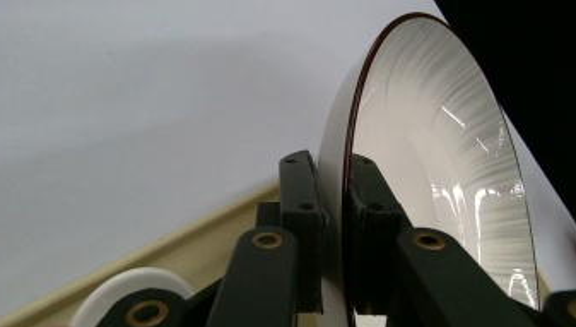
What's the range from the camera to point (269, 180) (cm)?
Depth: 18.0 cm.
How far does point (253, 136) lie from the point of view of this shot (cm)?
Close to 18.9 cm.
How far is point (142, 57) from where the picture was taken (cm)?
I'd say 16.9 cm.
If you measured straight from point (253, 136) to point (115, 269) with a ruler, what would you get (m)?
Estimated: 0.093 m.
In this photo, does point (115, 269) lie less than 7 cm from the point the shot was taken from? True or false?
false
